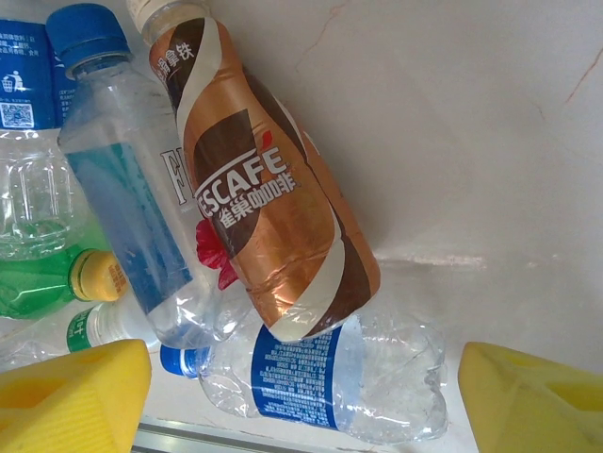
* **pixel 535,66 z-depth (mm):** 145
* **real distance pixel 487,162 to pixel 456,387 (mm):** 128
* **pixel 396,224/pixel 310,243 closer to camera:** pixel 310,243
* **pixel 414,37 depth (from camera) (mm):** 154
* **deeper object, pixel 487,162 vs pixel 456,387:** pixel 456,387
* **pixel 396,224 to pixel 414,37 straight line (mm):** 84
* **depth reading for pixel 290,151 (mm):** 143
